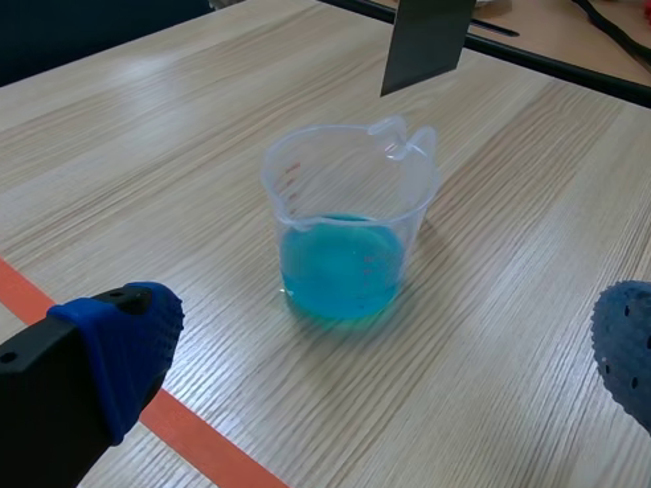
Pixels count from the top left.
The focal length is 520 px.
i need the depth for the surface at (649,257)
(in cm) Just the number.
36.2
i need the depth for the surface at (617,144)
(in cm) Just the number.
47.3
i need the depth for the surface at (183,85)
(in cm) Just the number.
53.1
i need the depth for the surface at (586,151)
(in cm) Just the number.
46.2
